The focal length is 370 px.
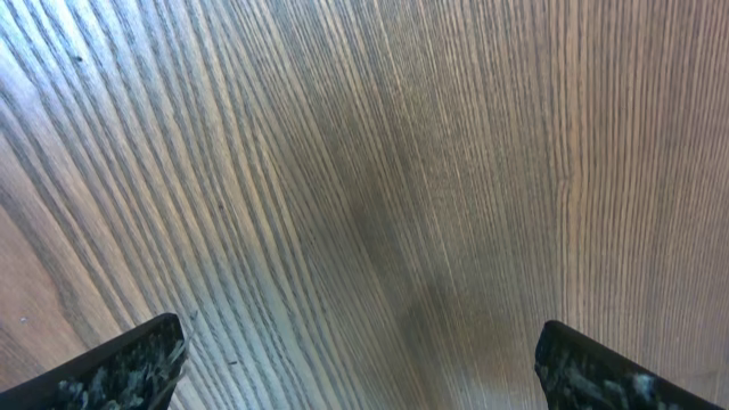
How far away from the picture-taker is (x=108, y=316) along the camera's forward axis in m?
0.18

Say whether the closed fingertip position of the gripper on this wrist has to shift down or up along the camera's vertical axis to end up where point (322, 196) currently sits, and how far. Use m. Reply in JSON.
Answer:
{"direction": "up", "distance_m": 0.038}

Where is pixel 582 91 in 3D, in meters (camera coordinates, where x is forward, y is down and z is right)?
(0.154, -0.048, 0.091)

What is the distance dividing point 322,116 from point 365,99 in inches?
0.71

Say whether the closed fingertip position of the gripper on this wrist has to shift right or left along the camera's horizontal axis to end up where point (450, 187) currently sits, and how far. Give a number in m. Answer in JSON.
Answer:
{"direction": "right", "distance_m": 0.039}

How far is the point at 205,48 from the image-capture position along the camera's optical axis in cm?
13.4

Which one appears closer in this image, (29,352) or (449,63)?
(449,63)

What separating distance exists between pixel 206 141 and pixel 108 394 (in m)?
0.10

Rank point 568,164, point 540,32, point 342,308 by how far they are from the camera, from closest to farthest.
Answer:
point 540,32
point 568,164
point 342,308

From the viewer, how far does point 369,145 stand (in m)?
0.15

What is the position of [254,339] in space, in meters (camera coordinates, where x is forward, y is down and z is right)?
(0.192, 0.070, -0.058)

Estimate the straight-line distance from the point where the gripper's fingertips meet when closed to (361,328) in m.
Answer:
0.10

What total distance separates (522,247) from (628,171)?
0.195ft

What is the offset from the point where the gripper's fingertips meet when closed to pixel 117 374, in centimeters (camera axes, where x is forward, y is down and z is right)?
(-2.5, -0.1, -4.7)

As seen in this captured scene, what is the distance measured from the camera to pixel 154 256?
16.8 cm

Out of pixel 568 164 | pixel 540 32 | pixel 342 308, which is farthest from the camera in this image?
pixel 342 308

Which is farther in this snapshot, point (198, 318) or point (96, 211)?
point (198, 318)

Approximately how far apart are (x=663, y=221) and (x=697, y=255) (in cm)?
3.5

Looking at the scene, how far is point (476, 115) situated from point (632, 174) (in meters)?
0.09

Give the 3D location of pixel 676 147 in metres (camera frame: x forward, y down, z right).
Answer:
(0.169, -0.027, 0.143)

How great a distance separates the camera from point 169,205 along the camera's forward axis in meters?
0.16

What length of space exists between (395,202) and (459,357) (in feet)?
0.35

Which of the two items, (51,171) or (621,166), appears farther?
(621,166)

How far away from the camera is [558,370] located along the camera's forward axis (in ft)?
0.28

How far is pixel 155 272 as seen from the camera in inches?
6.73

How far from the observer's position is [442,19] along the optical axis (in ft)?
0.45

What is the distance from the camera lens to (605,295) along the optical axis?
20.2 cm
